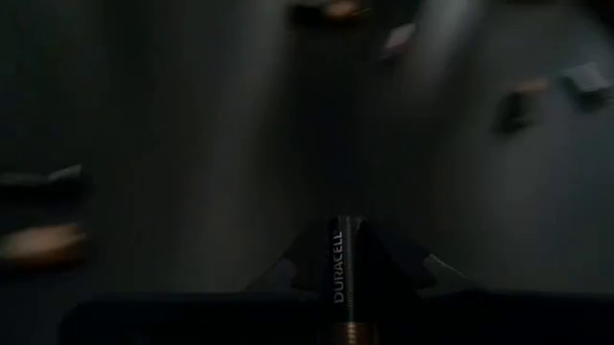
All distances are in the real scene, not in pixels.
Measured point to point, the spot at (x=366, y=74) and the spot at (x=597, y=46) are 319 mm apart.
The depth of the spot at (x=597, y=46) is 354 mm.
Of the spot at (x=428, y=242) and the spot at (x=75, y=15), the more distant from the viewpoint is the spot at (x=75, y=15).
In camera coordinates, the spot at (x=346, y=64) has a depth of 236 mm.
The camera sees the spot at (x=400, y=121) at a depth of 210 mm.
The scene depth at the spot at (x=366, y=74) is 234 mm.
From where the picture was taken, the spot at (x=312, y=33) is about 252 mm away.
